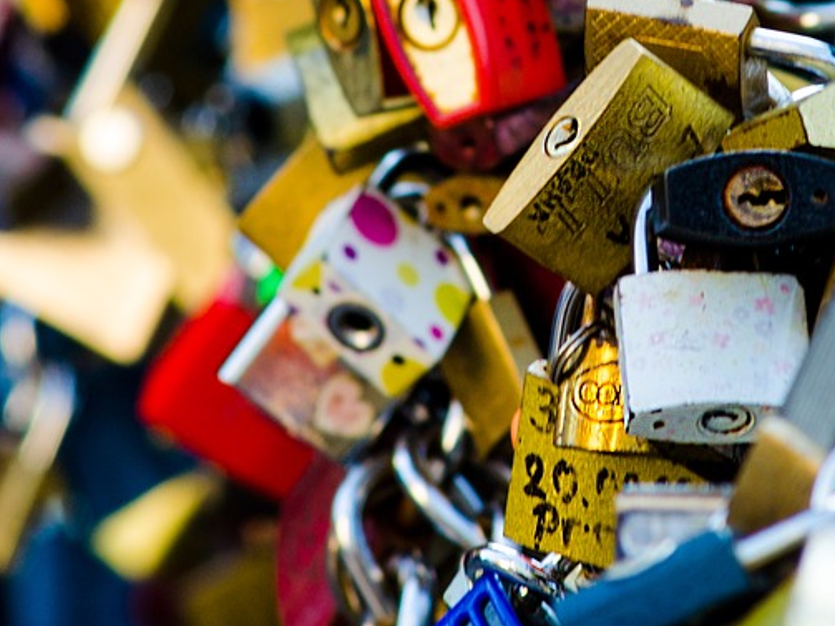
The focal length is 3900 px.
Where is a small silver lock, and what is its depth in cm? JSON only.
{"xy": [703, 347], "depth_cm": 60.9}
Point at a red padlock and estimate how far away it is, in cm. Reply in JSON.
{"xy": [460, 7], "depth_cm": 66.7}
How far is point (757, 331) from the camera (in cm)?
61.2
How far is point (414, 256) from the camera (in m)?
0.684
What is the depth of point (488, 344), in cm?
67.5
